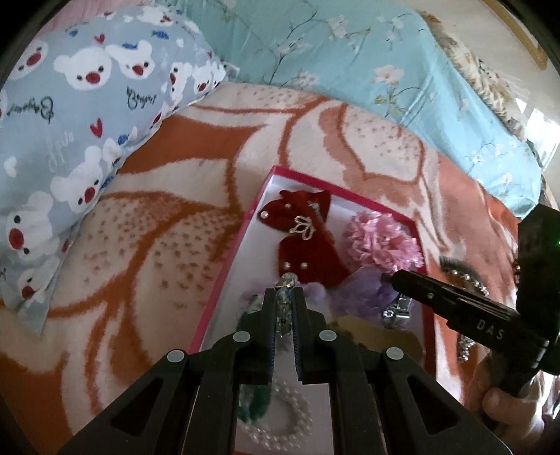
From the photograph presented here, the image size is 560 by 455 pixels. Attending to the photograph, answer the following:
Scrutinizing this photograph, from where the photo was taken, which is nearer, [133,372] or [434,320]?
[133,372]

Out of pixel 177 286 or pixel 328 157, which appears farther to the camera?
pixel 328 157

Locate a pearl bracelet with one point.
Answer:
(280, 420)

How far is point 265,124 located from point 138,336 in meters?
0.346

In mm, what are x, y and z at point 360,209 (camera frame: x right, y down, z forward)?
(102, -42, 274)

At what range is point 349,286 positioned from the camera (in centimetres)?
18.3

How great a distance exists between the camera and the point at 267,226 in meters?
0.228

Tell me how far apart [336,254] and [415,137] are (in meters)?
0.388

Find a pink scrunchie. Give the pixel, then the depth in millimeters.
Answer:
(383,242), 216 millimeters

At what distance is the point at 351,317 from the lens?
158 millimetres

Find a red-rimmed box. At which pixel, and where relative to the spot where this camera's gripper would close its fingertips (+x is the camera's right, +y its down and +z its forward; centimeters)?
(224, 280), offset (-4.6, -0.3, 3.4)

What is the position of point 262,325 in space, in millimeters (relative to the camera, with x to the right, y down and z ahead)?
(-9, 36, 87)

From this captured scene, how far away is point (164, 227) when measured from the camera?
0.640 ft

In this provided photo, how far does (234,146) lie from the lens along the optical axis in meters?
0.292

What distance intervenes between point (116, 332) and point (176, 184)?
0.577 ft

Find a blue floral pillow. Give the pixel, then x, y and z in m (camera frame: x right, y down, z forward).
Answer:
[368, 67], at (0.172, -0.354, 0.311)

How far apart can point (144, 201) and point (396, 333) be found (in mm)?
282

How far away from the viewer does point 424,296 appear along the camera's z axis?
136 millimetres

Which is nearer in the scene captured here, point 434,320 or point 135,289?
point 135,289

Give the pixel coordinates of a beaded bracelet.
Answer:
[285, 308]

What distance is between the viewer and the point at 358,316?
0.172 m

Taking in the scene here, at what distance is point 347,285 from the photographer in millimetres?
183

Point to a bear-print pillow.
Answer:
(81,140)
